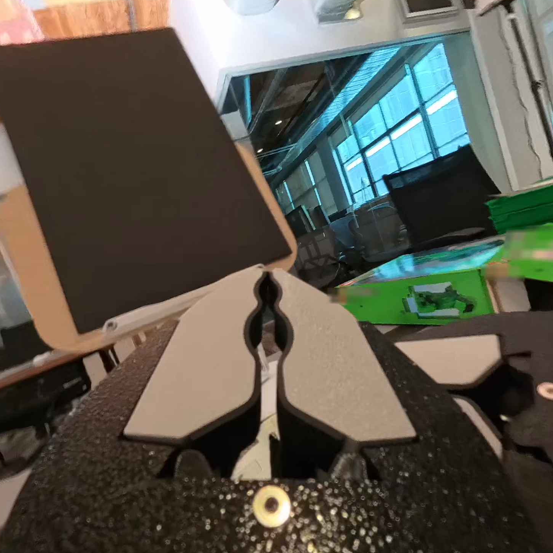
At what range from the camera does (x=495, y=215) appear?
1.889 ft

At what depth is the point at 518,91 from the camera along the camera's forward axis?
360.0 cm

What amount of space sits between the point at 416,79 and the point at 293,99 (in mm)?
1813

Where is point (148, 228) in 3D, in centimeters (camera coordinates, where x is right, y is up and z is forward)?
(-16.9, 6.1, 40.2)

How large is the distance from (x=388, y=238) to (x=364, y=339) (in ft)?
12.602

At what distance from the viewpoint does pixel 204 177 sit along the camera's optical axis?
1.474 feet

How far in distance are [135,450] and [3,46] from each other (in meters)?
0.631

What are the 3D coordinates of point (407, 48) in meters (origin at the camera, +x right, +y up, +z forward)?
(1.748, 3.027, 4.363)

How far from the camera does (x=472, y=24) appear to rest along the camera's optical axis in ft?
11.557

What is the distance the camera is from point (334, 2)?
287.5 centimetres

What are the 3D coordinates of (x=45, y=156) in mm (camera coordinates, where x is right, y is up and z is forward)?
(-305, 155, 404)

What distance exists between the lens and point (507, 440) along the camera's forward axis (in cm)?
9.9

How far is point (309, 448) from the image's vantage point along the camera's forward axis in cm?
6.9

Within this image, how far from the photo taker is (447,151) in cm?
472.2

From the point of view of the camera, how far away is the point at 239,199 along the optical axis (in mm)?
452

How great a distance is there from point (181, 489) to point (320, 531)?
0.076 ft

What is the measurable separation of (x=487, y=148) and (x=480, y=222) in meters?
3.291

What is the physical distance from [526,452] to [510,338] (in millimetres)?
47
